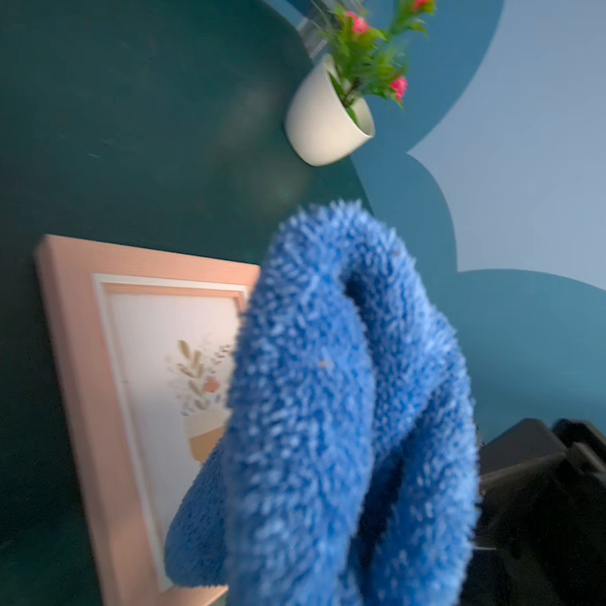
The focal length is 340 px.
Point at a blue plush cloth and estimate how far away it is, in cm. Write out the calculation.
Pixel: (370, 516)
Opposite edges: (232, 383), (476, 469)
Span in the image = √((476 − 232)² + (469 − 383)²) = 259 px
Real span ≈ 4.9 cm
Depth = focal length × real span / span in the image = 340 × 4.9 / 259 = 6.4 cm
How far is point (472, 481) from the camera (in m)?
0.07
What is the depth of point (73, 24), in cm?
23.4
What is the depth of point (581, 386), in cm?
48.0
